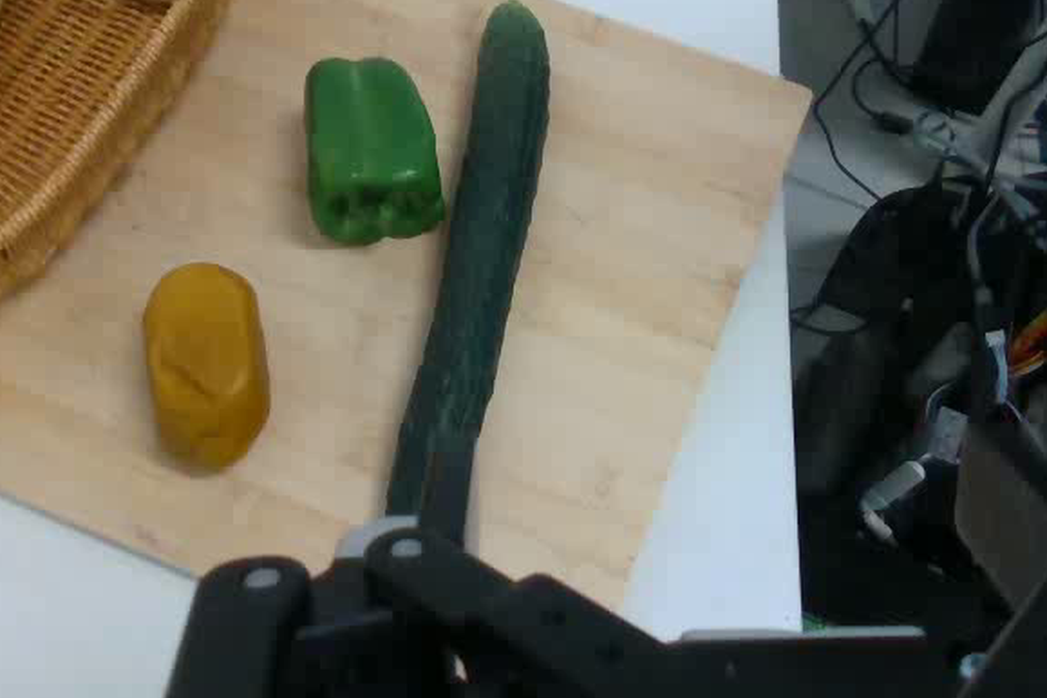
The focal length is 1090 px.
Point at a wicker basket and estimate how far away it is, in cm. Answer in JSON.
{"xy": [80, 75], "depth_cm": 57.9}
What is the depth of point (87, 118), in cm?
57.1
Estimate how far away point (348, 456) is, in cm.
51.1
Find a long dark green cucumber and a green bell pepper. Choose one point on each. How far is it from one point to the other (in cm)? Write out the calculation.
Long dark green cucumber: pixel (442, 422), depth ≈ 48.5 cm
Green bell pepper: pixel (375, 172), depth ≈ 49.9 cm
Difference in the image plane ≈ 11.7 cm
Depth difference = 49.9 - 48.5 = 1.4 cm
Straight-line distance = sqrt(difference in the image plane^2 + depth difference^2) = sqrt(11.7^2 + 1.4^2) = 11.8 cm
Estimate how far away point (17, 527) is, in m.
0.501
